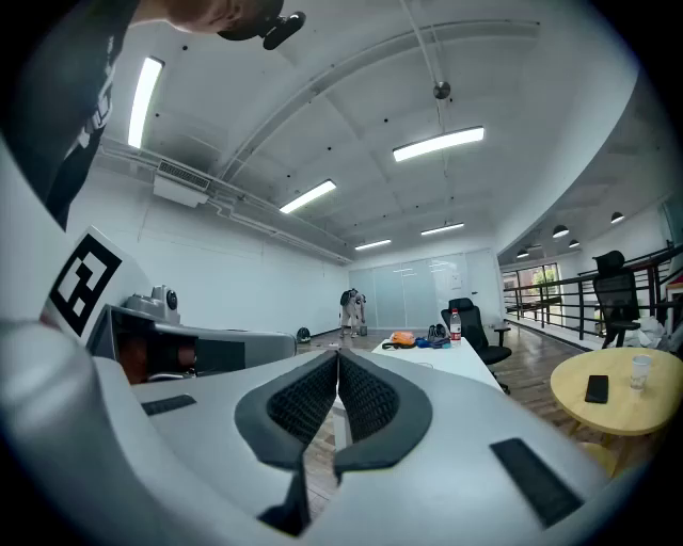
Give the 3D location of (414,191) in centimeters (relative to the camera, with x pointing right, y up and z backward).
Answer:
(199.3, 206.8, -378.9)

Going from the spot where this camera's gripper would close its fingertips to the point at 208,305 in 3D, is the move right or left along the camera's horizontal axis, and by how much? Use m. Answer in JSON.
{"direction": "left", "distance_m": 2.548}

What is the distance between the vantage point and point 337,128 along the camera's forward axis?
7.076ft

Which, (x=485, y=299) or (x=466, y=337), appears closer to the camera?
(x=466, y=337)

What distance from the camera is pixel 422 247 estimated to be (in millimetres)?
5278

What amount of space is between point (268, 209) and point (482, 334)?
459.7cm

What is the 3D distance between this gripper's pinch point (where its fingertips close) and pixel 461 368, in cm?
80.0

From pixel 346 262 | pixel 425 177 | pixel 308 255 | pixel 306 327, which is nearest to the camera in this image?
pixel 425 177

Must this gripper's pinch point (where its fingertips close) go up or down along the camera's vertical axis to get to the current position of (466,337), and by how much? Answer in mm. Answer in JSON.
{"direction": "down", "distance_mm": 759}

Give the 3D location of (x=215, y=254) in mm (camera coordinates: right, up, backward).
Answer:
(-2613, 324, -2912)

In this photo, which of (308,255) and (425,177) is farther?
(308,255)

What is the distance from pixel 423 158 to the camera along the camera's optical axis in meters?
2.716

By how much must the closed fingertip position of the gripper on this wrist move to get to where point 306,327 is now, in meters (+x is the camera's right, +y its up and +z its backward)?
(-0.954, -1.688, -4.504)

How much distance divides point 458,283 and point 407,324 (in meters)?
2.146

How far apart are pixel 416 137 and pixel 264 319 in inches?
195.65

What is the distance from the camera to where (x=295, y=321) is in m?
4.320

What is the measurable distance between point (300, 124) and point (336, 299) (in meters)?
5.238

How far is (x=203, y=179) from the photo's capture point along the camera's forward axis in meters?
2.031

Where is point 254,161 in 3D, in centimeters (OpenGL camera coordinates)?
(-164.6, 211.2, -259.1)

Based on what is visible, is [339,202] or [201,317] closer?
[201,317]

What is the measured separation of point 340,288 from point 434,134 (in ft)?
17.910

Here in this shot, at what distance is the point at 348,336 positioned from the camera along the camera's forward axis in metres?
4.760

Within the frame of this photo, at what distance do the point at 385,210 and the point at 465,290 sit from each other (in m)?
3.558

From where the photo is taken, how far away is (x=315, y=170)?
10.083ft

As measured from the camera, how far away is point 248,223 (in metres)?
3.213

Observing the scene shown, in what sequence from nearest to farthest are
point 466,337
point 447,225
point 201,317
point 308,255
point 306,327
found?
point 466,337
point 201,317
point 447,225
point 306,327
point 308,255

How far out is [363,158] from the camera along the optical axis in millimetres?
2814
